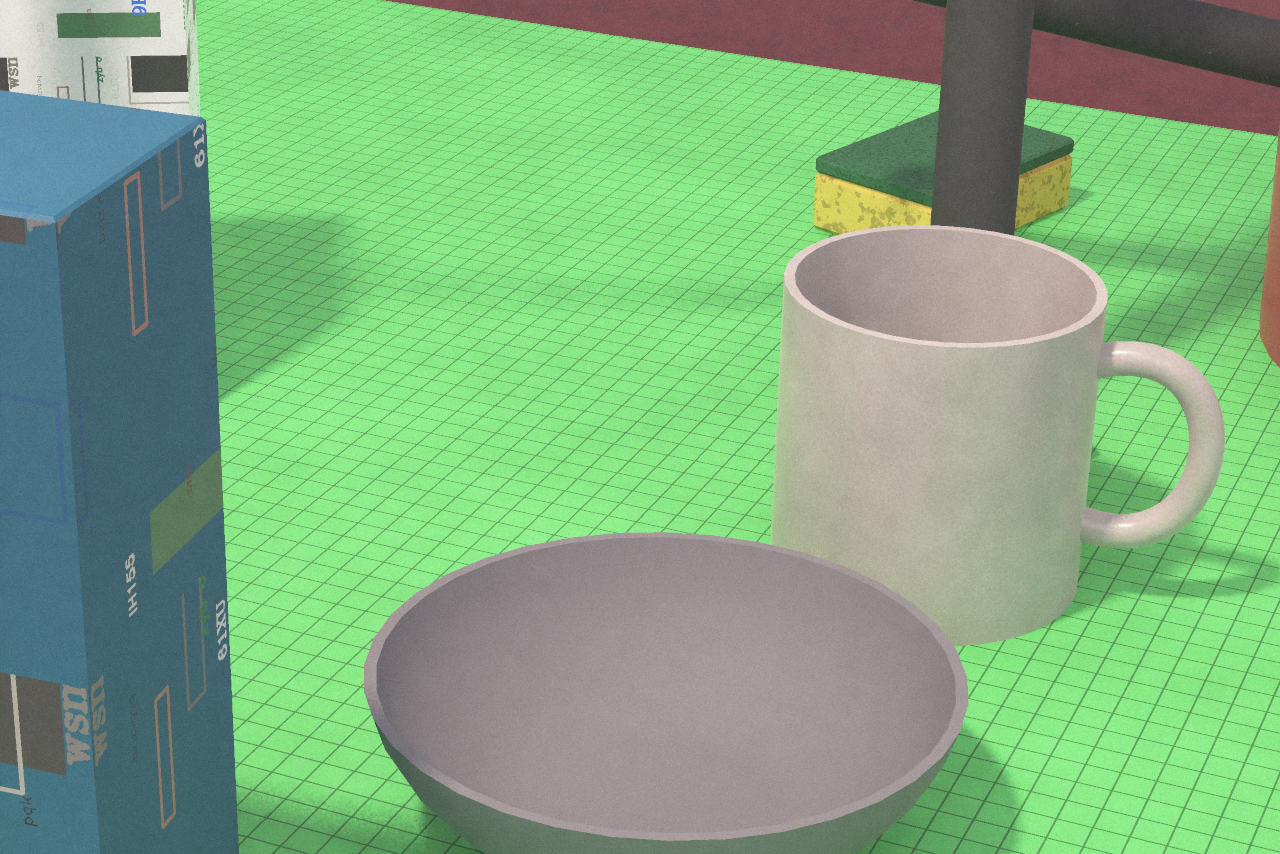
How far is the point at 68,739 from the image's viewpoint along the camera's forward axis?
0.533 m

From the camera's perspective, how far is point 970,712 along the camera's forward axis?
28.83 inches

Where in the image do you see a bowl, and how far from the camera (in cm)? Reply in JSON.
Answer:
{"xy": [664, 699], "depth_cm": 71.9}

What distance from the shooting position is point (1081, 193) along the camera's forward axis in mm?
1100

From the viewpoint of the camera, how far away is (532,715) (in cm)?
70.7

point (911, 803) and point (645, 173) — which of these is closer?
point (911, 803)

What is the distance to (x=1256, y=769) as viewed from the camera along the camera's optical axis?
2.329 ft

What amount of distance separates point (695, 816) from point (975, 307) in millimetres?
208

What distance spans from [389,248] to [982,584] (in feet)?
1.139

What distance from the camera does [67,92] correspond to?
0.841m

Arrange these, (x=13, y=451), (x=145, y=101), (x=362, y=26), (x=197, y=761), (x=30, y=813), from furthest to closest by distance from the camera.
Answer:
(x=362, y=26) > (x=145, y=101) > (x=197, y=761) > (x=30, y=813) > (x=13, y=451)

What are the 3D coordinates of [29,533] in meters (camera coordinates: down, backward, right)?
(0.020, -0.515, -0.115)

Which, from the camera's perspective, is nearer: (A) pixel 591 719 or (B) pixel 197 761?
(B) pixel 197 761

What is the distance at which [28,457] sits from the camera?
0.508 metres

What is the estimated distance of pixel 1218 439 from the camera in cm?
76.0

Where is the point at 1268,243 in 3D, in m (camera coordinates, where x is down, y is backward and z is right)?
(-0.065, -0.964, 0.222)

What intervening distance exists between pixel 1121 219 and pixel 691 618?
16.17 inches

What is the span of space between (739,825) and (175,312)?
0.215m
